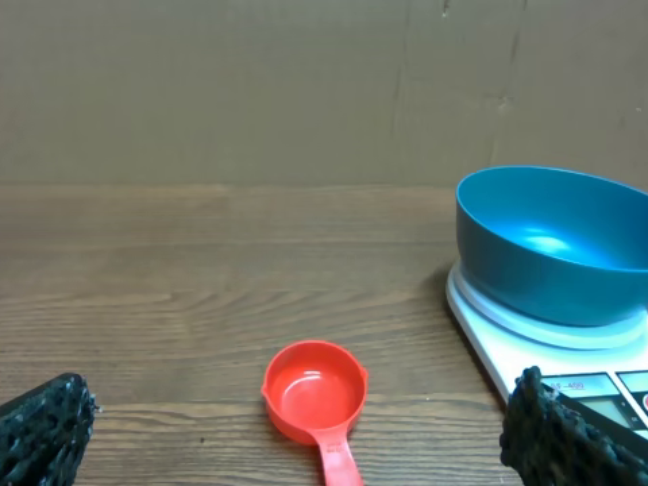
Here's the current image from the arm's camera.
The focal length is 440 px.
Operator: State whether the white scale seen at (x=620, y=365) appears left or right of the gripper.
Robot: right
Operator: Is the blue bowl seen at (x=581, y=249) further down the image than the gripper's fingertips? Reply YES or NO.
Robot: NO
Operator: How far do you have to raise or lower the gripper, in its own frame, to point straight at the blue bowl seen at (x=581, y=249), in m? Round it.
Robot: 0.10 meters down
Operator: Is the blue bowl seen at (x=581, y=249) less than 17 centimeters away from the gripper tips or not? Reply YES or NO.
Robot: NO
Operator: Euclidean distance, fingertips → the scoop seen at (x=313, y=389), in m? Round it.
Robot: 0.21 meters
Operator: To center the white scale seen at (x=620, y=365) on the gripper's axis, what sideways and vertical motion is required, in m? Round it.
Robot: 0.22 meters to the right, 0.14 meters down
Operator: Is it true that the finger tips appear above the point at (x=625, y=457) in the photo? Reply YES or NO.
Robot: YES
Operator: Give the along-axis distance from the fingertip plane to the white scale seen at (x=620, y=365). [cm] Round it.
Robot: 16 centimeters
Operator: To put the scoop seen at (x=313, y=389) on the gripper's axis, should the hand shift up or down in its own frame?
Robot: down
